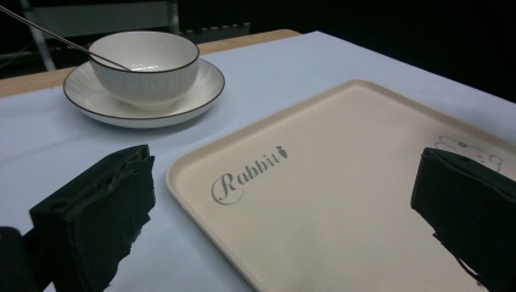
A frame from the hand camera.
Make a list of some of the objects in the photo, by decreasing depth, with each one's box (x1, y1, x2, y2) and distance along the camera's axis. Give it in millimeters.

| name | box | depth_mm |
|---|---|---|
| white bowl | [89, 32, 200, 111] | 335 |
| white saucer | [63, 60, 225, 129] | 308 |
| beige tray | [167, 80, 516, 292] | 249 |

